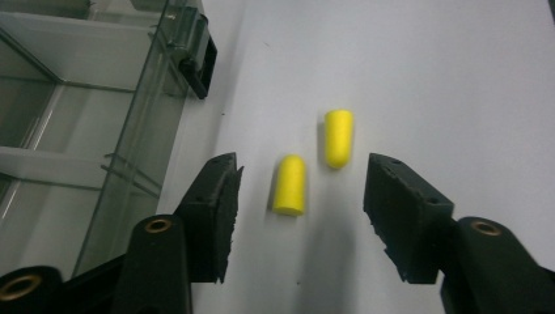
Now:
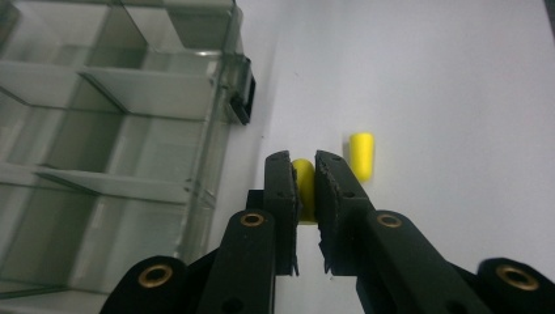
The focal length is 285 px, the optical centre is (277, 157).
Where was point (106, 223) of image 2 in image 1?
[21, 214]
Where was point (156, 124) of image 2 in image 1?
[95, 96]
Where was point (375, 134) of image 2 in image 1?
[354, 113]
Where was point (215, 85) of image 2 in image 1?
[155, 40]
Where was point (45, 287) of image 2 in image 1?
out of view
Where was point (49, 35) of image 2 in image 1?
out of view
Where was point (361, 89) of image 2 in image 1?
[340, 63]
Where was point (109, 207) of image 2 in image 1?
[26, 194]
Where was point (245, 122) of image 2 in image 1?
[202, 96]
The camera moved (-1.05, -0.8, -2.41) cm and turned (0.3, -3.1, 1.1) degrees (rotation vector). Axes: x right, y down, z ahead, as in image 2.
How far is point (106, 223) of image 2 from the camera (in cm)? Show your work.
In image 1: (21, 214)
Lens distortion: small
Corrected for the turn = (21, 214) rotated by (-0.3, 3.1, -1.1) degrees = (48, 218)
Parallax in x = 48 - 106 = -58 px
Pixels from centre = 48 - 277 = -229 px
Depth = (focal length × move right - pixels from centre × move ahead) / parallax = (285 × (-1.05) - (-229) × (-2.41)) / (-58) = (-299.25 - 551.89) / (-58) = -851.14 / (-58) = 14.7 cm
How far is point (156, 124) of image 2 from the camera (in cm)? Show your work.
In image 1: (95, 96)
Lens distortion: small
Corrected for the turn = (95, 96) rotated by (-0.3, 3.1, -1.1) degrees = (115, 103)
Parallax in x = 115 - 156 = -41 px
Pixels from centre = 115 - 277 = -162 px
Depth = (focal length × move right - pixels from centre × move ahead) / parallax = (285 × (-1.05) - (-162) × (-2.41)) / (-41) = (-299.25 - 390.42) / (-41) = -689.67 / (-41) = 16.8 cm
